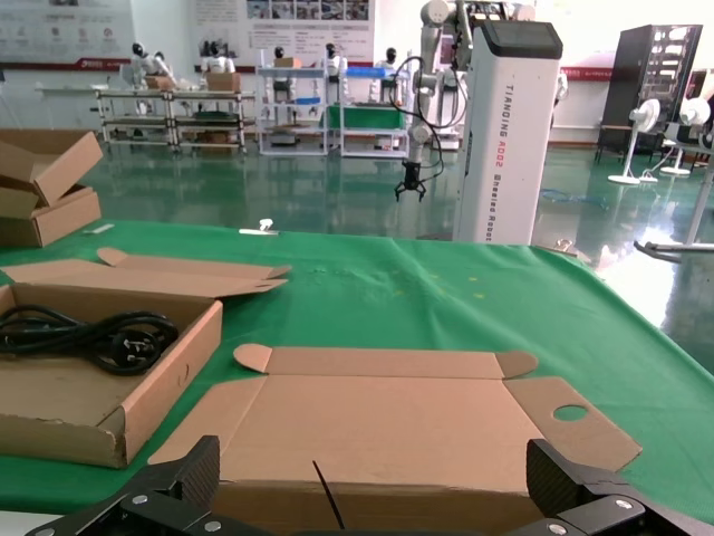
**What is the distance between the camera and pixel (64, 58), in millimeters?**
4495

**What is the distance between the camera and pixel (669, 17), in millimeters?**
4238

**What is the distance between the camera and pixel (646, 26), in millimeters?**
3994

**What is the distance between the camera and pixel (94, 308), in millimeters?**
478

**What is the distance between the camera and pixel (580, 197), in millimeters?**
3643

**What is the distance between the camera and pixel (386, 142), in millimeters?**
4664

